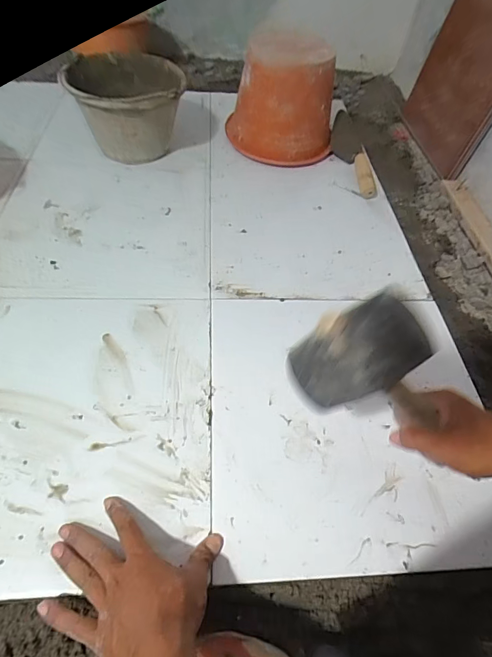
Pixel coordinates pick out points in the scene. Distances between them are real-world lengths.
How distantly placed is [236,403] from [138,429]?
0.137 metres

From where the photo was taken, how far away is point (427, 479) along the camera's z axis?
0.484 metres

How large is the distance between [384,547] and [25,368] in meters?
0.527

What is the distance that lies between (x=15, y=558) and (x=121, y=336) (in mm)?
299

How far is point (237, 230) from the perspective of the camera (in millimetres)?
757

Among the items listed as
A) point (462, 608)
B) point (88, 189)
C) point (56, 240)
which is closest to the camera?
point (462, 608)

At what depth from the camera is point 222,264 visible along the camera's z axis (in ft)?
2.249

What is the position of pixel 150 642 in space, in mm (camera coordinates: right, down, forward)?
(-72, 237, 281)

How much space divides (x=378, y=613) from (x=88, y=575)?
31.2 cm

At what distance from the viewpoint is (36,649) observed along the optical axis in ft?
1.274

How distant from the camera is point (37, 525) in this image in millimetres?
419

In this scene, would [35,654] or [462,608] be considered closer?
[35,654]

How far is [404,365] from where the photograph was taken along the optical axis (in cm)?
28.1

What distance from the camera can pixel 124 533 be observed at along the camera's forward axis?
0.386 metres

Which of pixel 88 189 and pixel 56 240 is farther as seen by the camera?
pixel 88 189

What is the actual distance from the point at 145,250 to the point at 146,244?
0.058 feet

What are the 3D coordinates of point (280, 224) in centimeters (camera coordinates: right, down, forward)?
(7.2, -21.8, 78.0)

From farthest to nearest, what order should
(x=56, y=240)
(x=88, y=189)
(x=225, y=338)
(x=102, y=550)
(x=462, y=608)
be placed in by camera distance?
(x=88, y=189) > (x=56, y=240) > (x=225, y=338) > (x=462, y=608) > (x=102, y=550)

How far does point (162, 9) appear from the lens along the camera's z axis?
1180 millimetres

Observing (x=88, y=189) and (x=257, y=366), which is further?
(x=88, y=189)

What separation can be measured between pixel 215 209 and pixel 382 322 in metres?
0.595

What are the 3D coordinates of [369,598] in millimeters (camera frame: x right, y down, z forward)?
(136, 299, 411)

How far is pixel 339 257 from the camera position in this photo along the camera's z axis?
0.727m
